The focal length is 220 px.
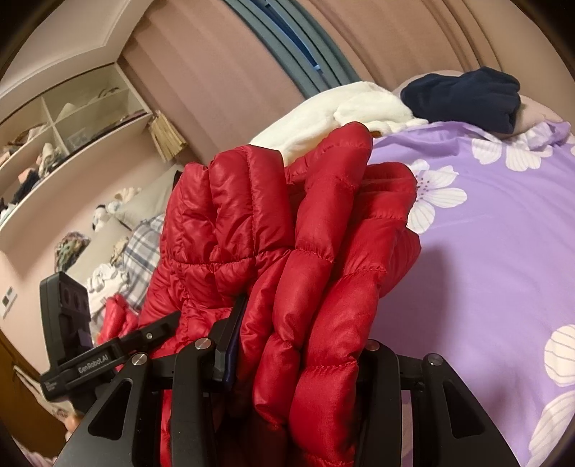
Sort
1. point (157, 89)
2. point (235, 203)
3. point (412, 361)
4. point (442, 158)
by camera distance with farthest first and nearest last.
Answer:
point (157, 89) > point (442, 158) > point (235, 203) > point (412, 361)

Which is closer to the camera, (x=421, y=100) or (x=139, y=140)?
(x=421, y=100)

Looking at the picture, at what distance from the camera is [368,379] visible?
0.215ft

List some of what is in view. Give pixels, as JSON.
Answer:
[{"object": "dark blue garment", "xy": [463, 96]}, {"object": "sheet", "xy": [484, 269]}]

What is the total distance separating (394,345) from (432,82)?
53.3cm

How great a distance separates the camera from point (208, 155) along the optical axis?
5.284 feet

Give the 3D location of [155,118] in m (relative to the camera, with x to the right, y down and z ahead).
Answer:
(-1.051, -1.027, 1.327)

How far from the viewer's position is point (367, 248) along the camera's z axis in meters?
0.08

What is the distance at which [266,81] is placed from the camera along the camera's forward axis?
42.49 inches

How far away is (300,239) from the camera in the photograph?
0.286 ft

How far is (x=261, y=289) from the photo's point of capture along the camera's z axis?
92 millimetres

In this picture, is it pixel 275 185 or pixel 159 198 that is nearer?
pixel 275 185

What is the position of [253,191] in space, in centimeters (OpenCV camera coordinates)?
(-1.6, -2.6, 10.2)

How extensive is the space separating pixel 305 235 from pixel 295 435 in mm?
79

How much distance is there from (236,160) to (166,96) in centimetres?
189.1

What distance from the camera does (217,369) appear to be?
0.07 metres

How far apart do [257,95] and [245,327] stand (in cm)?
148.1

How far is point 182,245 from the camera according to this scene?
0.382ft
